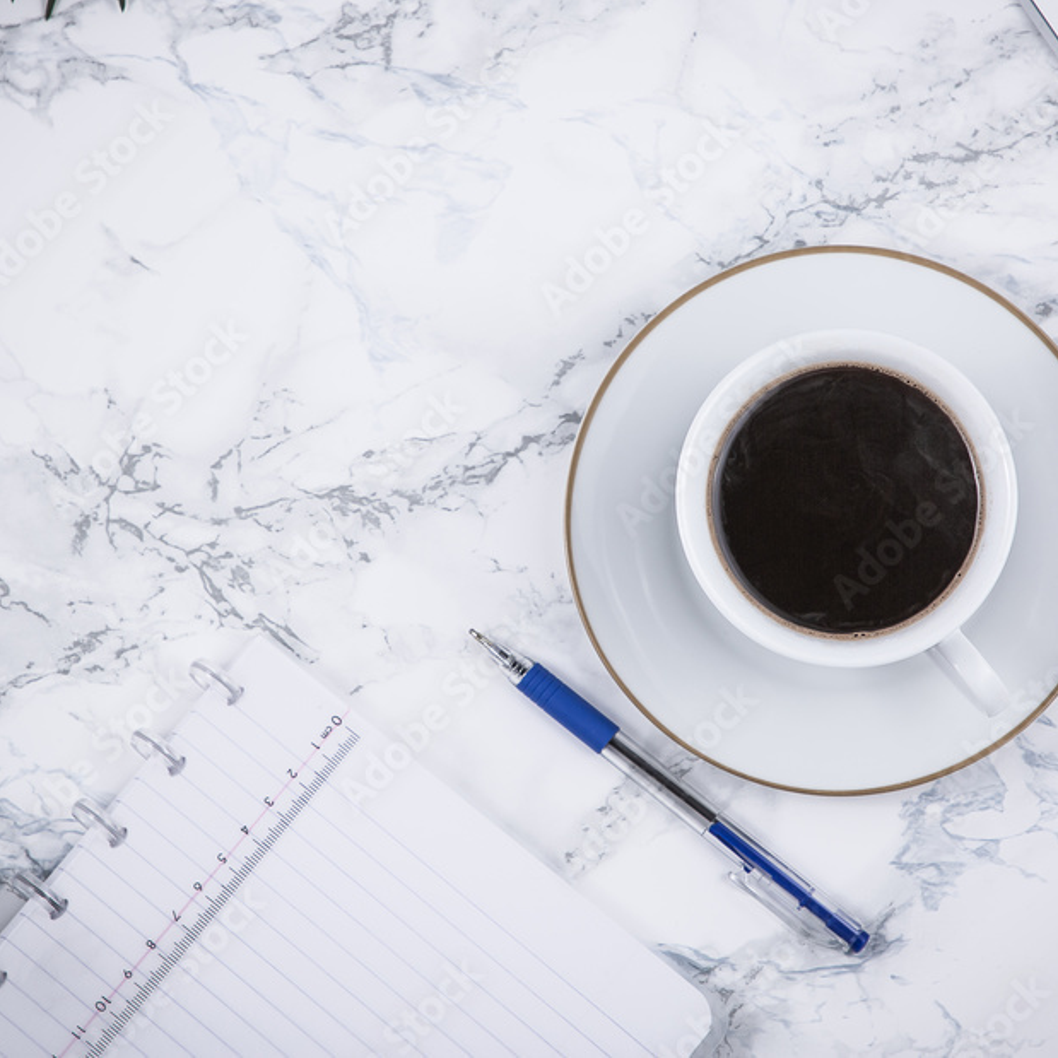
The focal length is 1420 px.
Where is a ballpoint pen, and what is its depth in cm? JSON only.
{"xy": [679, 800], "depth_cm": 42.5}
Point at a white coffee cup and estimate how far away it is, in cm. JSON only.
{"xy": [951, 600], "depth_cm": 37.1}
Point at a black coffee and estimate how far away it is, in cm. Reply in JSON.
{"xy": [845, 501], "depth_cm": 38.4}
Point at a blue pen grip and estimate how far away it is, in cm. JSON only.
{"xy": [568, 708], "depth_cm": 42.4}
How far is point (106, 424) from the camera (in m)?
0.44
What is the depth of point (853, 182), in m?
0.43
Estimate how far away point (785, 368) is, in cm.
37.7
